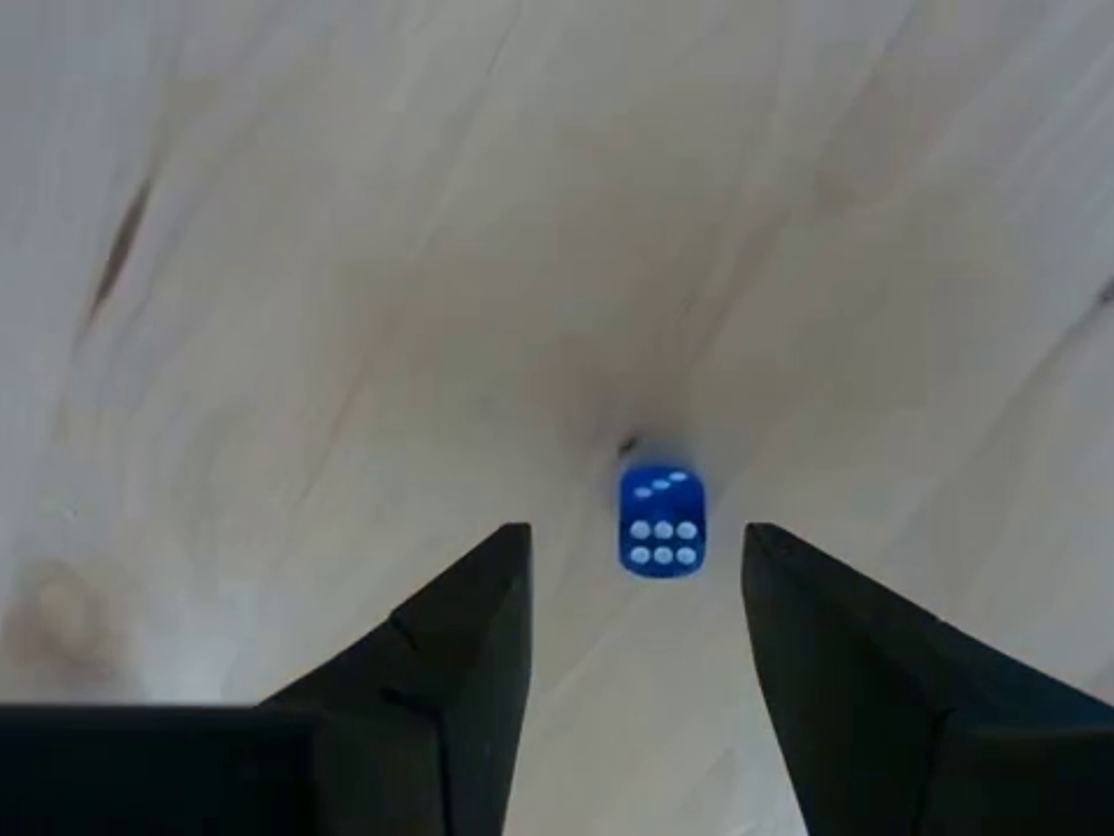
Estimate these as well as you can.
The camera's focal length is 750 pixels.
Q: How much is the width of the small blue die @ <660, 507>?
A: Approx. 1.4 centimetres.
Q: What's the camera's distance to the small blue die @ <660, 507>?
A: Approx. 12.2 centimetres.
